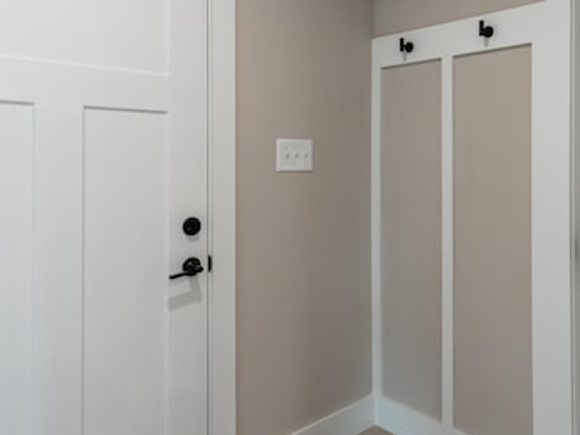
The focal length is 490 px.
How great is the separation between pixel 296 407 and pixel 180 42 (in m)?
1.54

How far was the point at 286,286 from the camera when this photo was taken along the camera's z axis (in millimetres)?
2128

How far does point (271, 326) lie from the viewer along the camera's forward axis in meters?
2.09

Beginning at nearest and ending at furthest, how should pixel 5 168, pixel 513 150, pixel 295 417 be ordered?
pixel 5 168 → pixel 513 150 → pixel 295 417

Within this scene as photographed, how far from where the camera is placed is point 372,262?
244 cm

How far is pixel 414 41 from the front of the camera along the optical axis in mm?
2144

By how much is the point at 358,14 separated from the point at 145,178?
4.20 ft

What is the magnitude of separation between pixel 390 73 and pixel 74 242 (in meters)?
1.51

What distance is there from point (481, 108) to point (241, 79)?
97 cm

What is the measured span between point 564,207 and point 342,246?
1003mm

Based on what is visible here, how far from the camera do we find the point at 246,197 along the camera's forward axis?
1.98 m

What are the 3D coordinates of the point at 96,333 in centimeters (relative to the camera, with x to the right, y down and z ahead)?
(-59, 36, 169)

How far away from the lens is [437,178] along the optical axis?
212 centimetres

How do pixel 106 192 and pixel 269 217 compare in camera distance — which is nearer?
pixel 106 192

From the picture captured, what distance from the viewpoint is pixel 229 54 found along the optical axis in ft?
6.15

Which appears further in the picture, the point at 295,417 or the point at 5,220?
the point at 295,417

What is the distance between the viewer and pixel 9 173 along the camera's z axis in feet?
5.04

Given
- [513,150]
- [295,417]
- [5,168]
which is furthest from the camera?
[295,417]

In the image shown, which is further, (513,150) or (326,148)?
(326,148)

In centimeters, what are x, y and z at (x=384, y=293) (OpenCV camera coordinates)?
(48, 37, 242)

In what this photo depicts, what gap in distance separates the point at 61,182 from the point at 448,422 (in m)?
1.79

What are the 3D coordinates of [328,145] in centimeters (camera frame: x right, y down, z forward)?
(19, -33, 222)

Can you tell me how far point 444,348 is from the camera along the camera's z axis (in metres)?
2.14
